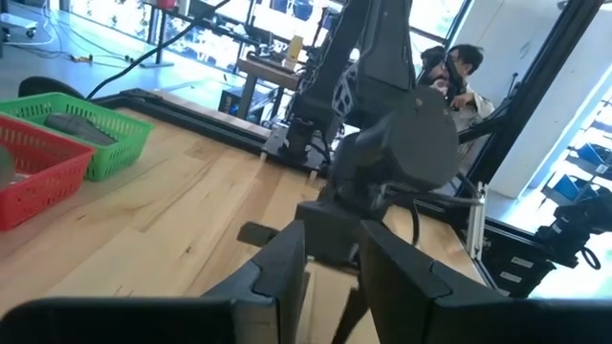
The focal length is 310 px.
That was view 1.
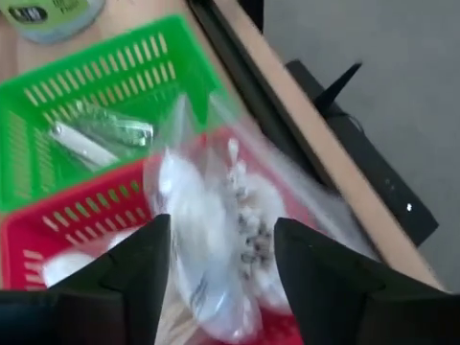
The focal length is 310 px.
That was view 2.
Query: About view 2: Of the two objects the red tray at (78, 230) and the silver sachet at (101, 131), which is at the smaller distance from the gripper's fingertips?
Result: the red tray
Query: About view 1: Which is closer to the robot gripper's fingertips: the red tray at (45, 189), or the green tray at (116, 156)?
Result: the red tray
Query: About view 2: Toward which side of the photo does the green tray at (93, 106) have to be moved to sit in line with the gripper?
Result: right
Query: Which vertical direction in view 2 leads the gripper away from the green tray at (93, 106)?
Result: down
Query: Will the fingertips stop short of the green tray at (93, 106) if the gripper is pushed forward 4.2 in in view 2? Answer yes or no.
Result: yes
